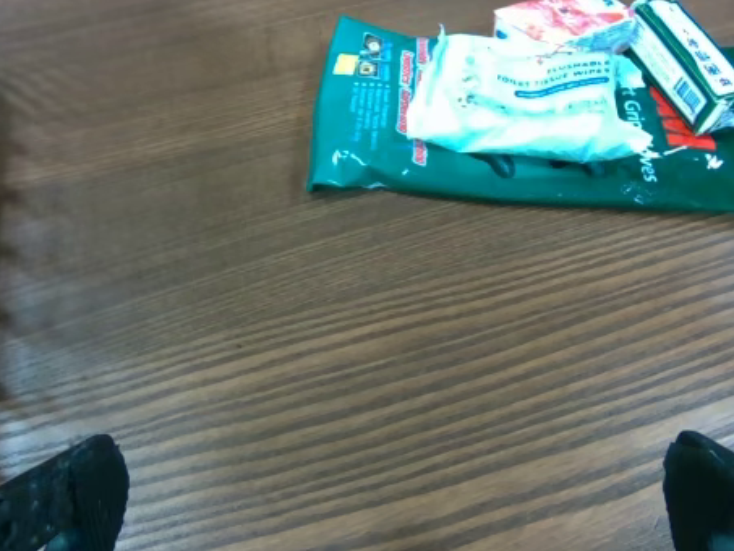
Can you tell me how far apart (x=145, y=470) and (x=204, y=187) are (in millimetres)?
149

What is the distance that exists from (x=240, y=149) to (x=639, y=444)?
0.840ft

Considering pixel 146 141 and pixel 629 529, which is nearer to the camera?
pixel 629 529

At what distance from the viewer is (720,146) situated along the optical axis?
0.923 feet

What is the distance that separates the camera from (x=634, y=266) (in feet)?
0.863

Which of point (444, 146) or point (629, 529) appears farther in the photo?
point (444, 146)

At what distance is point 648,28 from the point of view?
0.989ft

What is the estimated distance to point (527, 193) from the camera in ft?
0.905

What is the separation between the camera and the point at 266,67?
34.4cm

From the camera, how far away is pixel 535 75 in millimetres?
275

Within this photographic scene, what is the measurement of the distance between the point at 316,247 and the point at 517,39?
0.167m

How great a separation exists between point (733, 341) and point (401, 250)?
16.7 cm

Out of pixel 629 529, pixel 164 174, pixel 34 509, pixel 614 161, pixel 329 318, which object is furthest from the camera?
pixel 164 174

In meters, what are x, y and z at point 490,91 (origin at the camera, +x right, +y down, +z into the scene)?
(0.066, -0.098, 0.276)

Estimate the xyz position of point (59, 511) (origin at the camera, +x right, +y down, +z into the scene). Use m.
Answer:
(-0.046, 0.035, 0.080)

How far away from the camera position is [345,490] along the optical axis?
0.709ft

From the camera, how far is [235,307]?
0.850ft

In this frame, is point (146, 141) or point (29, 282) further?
point (146, 141)

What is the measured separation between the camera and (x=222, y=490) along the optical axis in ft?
0.715

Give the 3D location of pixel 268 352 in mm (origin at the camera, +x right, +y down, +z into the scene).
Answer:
(-45, 36, 247)

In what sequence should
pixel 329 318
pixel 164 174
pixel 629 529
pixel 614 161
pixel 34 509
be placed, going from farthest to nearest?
pixel 164 174
pixel 614 161
pixel 329 318
pixel 629 529
pixel 34 509

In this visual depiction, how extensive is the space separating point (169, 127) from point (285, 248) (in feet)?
0.378

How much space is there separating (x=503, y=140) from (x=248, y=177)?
0.141 m
